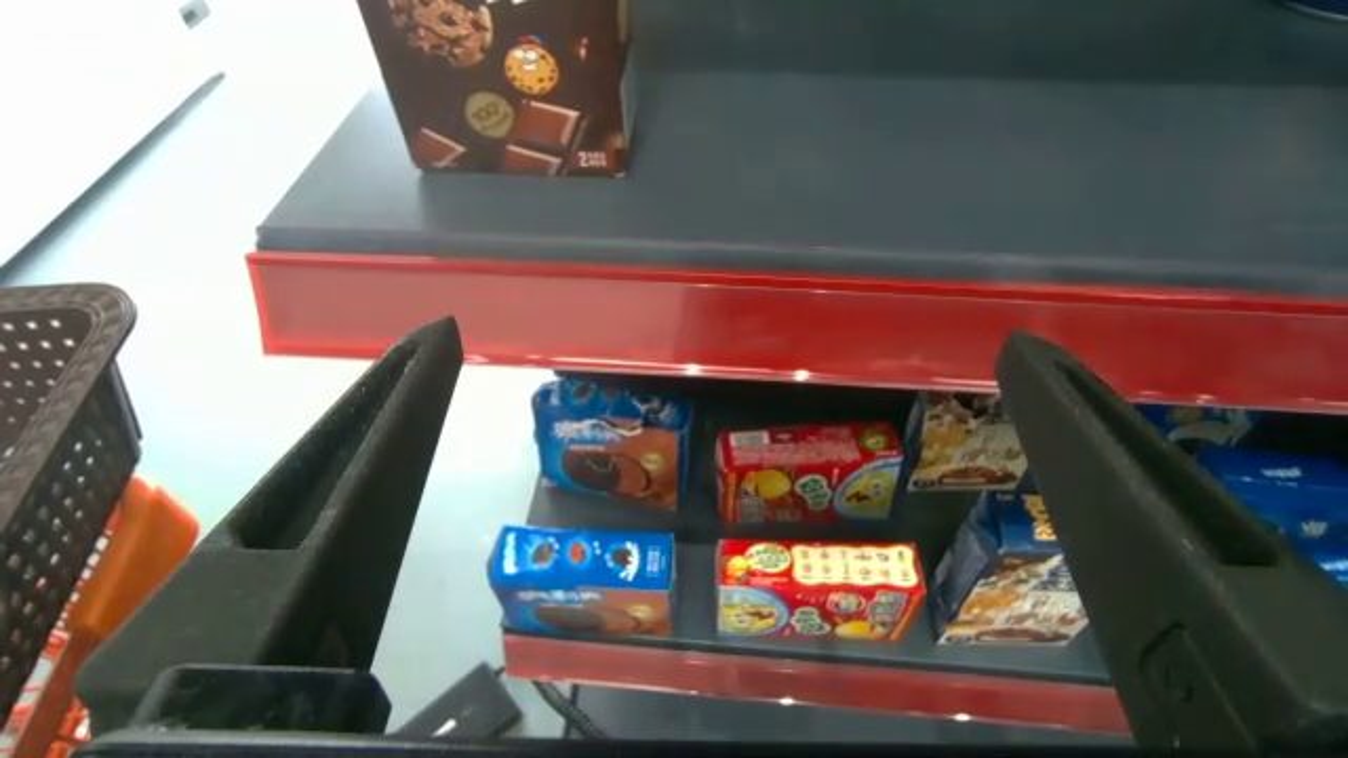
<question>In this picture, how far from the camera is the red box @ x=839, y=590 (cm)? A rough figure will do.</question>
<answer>around 49 centimeters</answer>
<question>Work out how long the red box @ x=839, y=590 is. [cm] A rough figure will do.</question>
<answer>around 15 centimeters</answer>
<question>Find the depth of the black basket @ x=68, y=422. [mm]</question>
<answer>around 275 millimeters</answer>
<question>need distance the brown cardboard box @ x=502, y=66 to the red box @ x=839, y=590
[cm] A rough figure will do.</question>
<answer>around 40 centimeters</answer>
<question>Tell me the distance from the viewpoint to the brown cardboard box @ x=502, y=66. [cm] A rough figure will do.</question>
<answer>around 24 centimeters</answer>
